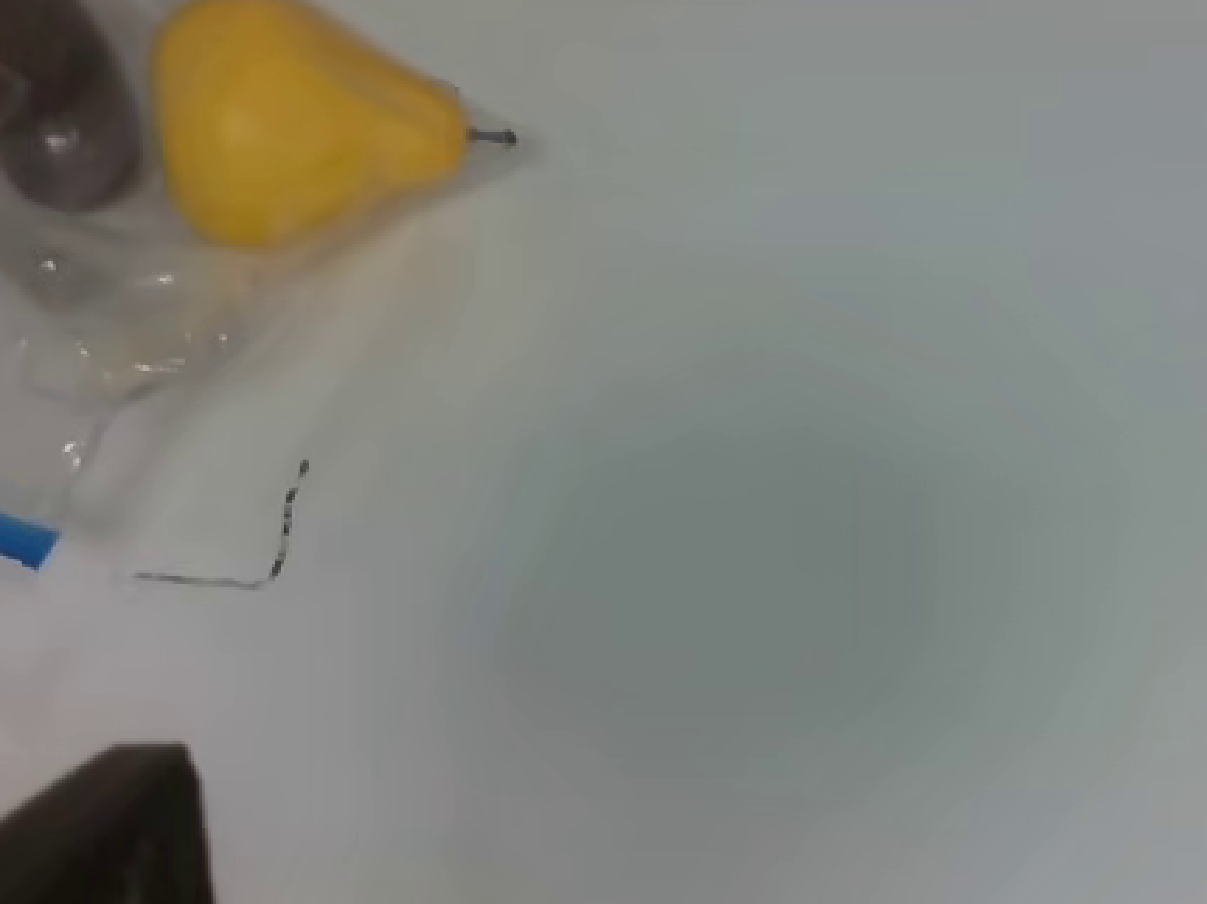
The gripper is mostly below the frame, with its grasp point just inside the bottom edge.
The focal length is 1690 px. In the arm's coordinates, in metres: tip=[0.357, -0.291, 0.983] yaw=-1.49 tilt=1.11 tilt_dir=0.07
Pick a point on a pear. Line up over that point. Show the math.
Pear: pixel (296, 127)
Where the gripper would land: below the image
Gap right in the image ≈ -0.142 m
Gap up in the image ≈ 0.346 m
Image right, in the arm's axes = (cos(yaw), sin(yaw)) = (cos(-1.49), sin(-1.49)) = (0.081, -0.997)
Image up, in the arm's axes = (-sin(yaw), cos(yaw)) = (0.997, 0.081)
Move = gap right × image right + gap up × image up = -0.142 × (0.081, -0.997) + 0.346 × (0.997, 0.081) = (0.333, 0.170) m
Target = tip + move = (0.357, -0.291) + (0.333, 0.170) = (0.690, -0.121) m
Length of the move = √(0.333² + 0.170²) = 0.374 m
Lined up before the move (within 0.02 m)? 0.374 ≥ 0.02, so no
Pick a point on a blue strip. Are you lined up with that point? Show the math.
Blue strip: pixel (26, 543)
Where the gripper would land: below the image
Gap right in the image ≈ -0.187 m
Gap up in the image ≈ 0.207 m
Image right, in the arm's axes = (cos(yaw), sin(yaw)) = (cos(-1.49), sin(-1.49)) = (0.081, -0.997)
Image up, in the arm's axes = (-sin(yaw), cos(yaw)) = (0.997, 0.081)
Move = gap right × image right + gap up × image up = -0.187 × (0.081, -0.997) + 0.207 × (0.997, 0.081) = (0.191, 0.203) m
Target = tip + move = (0.357, -0.291) + (0.191, 0.203) = (0.548, -0.088) m
Length of the move = √(0.191² + 0.203²) = 0.279 m
Lined up (within 0.02 m)? 0.279 ≥ 0.02, so no
